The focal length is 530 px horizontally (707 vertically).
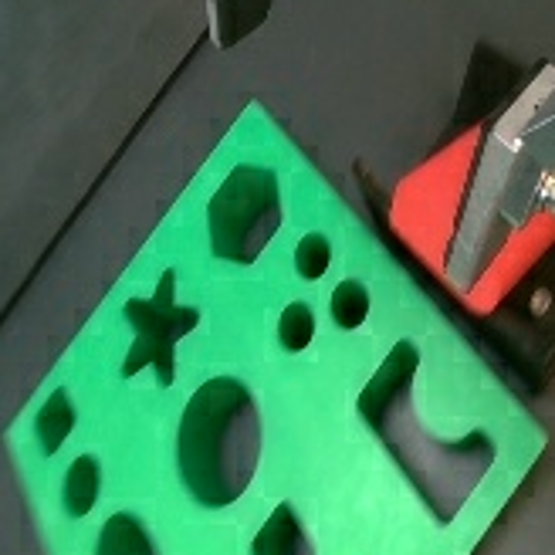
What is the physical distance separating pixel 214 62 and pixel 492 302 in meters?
0.285

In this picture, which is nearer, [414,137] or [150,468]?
[150,468]

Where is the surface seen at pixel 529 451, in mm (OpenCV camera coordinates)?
(115, 60, 238)

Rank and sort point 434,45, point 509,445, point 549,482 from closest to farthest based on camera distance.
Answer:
1. point 509,445
2. point 549,482
3. point 434,45

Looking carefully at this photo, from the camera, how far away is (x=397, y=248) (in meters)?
0.307

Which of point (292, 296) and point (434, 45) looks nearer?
point (292, 296)

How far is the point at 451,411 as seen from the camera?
25.5 cm

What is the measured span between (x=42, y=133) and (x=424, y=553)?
0.360 m

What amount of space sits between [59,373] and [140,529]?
0.298 ft

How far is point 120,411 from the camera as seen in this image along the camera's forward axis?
0.328 metres

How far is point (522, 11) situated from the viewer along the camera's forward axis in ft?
1.120

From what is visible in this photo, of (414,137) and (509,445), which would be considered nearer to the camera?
(509,445)

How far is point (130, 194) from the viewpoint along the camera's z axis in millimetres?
433

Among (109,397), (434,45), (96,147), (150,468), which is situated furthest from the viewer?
(96,147)

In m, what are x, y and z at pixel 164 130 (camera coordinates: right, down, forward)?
(-0.093, -0.091, 0.436)

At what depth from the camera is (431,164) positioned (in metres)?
0.262

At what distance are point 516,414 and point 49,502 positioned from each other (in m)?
0.268

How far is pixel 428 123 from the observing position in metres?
0.349

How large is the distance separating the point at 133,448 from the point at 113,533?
39 mm

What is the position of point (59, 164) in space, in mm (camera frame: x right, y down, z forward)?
(-176, -69, 433)

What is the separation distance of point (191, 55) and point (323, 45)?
0.384 ft

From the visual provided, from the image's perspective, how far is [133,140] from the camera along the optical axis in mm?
447

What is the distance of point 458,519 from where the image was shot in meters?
0.243
